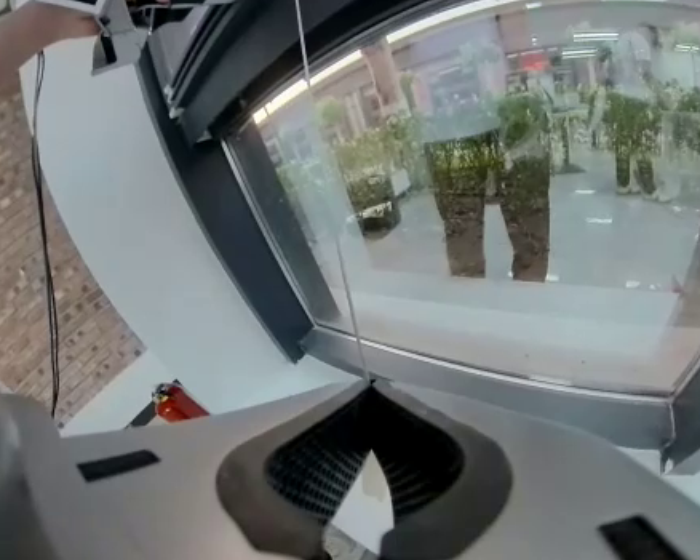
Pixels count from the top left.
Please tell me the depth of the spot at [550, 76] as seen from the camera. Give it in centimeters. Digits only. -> 14.9
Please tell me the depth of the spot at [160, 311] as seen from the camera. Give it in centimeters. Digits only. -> 45.8
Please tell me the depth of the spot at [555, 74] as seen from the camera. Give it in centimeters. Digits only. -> 14.6
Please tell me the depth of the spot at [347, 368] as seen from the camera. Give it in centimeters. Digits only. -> 60.9
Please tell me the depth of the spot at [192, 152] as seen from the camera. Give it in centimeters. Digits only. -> 42.9
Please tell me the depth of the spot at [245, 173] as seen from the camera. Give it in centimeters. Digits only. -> 51.2
